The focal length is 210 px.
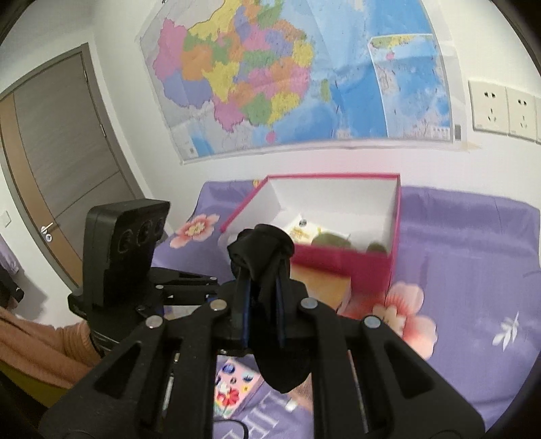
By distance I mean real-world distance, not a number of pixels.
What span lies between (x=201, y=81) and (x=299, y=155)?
366 mm

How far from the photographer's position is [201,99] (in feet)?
1.810

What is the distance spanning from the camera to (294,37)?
0.296 meters

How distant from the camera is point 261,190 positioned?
44.7 centimetres

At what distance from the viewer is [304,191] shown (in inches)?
17.05

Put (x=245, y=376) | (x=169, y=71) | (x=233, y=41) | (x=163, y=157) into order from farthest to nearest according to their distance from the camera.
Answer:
(x=163, y=157) > (x=169, y=71) > (x=233, y=41) > (x=245, y=376)

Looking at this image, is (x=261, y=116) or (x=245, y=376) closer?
(x=245, y=376)

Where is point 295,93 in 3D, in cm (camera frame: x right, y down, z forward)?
(6.9, -24.7, 38.0)

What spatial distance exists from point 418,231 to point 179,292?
392 millimetres

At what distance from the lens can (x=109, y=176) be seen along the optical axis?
1163mm

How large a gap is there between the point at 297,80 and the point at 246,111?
16.8cm

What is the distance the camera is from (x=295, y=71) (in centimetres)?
34.6

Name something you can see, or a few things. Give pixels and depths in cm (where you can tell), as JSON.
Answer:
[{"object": "pink sticker-covered card", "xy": [233, 388], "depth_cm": 17.8}, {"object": "black scrunchie", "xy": [260, 247], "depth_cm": 10.7}, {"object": "wooden box", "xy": [321, 287], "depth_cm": 24.0}, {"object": "wall map", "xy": [304, 74], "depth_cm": 34.0}, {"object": "open pink box", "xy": [342, 263], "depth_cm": 24.1}, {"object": "door", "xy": [57, 162]}]

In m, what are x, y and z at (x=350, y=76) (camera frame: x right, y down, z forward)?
(0.157, -0.244, 0.291)

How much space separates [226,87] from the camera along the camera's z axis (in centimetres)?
47.1

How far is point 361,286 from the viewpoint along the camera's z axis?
0.820 feet

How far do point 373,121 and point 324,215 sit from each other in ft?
0.714

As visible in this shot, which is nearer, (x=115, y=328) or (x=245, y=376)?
(x=115, y=328)
